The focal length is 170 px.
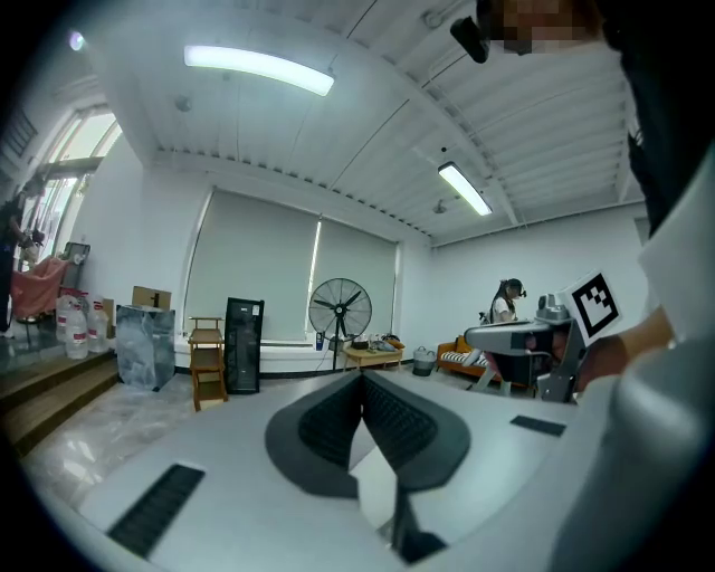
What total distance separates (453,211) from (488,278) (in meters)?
1.433

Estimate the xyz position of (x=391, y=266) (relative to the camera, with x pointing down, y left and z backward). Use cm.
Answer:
(-44.0, -71.5, -347.6)

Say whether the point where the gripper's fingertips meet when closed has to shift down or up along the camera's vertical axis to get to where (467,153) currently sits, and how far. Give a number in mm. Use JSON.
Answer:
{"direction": "up", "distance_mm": 1438}

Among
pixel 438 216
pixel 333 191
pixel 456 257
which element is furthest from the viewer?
pixel 456 257

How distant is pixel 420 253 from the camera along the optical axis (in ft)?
11.983

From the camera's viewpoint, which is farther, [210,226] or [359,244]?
[359,244]

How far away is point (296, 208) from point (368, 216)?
4.073 ft

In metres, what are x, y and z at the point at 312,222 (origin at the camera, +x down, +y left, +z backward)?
(-1.081, 0.755, -2.665)

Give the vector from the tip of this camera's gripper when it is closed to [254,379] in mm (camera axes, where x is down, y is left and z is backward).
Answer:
(953, 1136, -1433)

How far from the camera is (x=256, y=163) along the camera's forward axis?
1.900 metres

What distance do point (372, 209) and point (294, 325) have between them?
2.428 meters

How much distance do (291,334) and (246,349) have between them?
34.54 inches

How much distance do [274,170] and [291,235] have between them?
3.393 feet

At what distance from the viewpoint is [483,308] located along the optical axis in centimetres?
275.4

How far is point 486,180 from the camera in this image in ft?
5.121

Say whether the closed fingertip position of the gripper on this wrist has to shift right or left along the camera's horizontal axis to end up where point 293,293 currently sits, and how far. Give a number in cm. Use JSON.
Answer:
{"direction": "left", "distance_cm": 97.7}

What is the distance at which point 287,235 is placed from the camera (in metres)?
2.455

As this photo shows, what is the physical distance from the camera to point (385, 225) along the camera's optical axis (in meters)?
3.095

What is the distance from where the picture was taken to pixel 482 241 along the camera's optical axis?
9.581 feet

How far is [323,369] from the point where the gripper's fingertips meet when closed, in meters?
2.619

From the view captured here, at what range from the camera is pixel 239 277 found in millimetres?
2077

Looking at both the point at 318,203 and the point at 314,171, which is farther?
the point at 318,203

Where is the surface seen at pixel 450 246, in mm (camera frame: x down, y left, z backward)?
(-942, -2134, -3518)

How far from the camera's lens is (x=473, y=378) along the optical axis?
7.544 ft

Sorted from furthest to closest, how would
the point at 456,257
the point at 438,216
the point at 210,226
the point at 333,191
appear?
the point at 456,257
the point at 438,216
the point at 333,191
the point at 210,226

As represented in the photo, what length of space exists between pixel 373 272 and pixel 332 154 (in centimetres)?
208.1

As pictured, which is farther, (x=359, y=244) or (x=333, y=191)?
(x=359, y=244)
